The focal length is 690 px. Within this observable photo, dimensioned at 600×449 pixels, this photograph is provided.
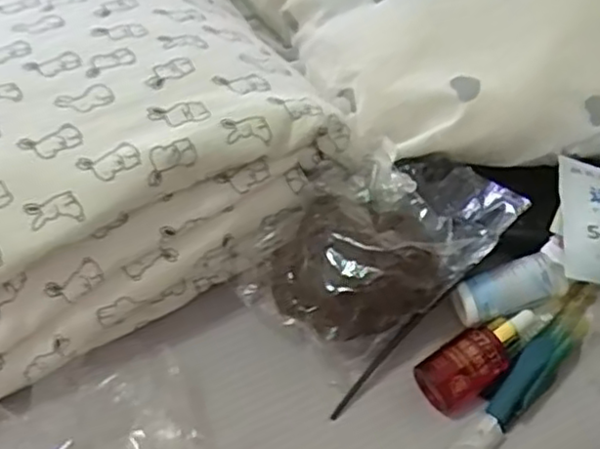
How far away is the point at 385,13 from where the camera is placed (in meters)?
0.54

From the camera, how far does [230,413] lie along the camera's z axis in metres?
0.44

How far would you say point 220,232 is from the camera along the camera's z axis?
0.45 metres

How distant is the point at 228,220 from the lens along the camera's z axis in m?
0.45

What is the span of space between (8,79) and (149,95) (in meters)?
0.09

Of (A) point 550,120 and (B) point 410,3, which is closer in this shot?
(A) point 550,120

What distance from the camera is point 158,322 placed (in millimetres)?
491

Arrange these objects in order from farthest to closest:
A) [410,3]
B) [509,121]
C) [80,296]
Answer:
[410,3]
[509,121]
[80,296]

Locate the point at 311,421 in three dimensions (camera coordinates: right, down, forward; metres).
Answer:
(0.008, 0.124, 0.431)

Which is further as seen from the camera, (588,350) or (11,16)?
(11,16)

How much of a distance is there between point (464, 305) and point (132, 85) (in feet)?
0.84

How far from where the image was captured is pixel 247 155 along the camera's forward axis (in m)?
0.44

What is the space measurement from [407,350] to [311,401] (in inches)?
2.87

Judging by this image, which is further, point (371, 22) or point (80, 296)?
point (371, 22)

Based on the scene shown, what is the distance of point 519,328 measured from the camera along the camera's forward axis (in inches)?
17.58

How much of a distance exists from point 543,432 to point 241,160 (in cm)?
25.7

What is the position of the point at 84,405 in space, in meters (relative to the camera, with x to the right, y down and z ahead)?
(-0.133, 0.114, 0.444)

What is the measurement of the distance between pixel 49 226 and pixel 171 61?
0.14 metres

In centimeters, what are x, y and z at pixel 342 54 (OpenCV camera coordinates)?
(3.4, -13.2, 54.2)

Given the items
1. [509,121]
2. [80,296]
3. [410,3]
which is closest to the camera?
[80,296]

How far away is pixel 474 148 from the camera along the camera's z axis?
484 mm

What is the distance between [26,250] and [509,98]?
1.051 ft

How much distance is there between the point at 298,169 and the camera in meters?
0.47
